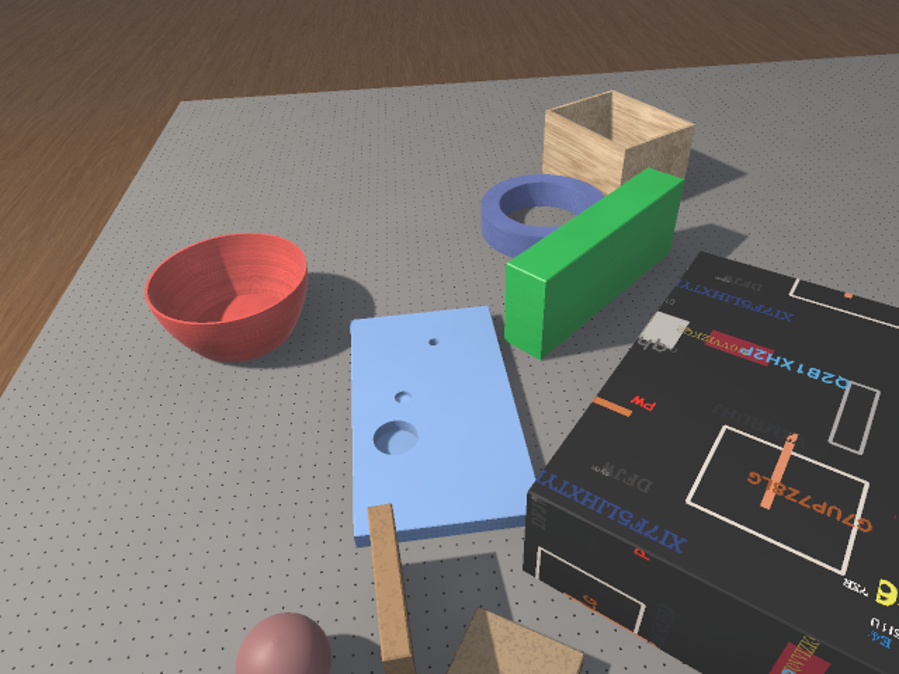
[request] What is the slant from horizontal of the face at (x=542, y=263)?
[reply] 0°
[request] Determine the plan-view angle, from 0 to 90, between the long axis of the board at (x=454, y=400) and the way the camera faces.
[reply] 5°
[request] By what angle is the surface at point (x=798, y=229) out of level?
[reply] 0°
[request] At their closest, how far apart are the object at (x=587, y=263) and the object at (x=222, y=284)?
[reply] 13.7 cm
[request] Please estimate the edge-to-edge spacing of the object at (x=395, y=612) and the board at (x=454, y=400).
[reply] 1.3 cm
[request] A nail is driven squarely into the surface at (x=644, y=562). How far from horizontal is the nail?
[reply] 0°
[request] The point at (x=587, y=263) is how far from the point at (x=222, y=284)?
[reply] 27.3 cm
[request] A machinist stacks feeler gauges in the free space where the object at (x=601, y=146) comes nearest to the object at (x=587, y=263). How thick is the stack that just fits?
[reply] 4.0 cm
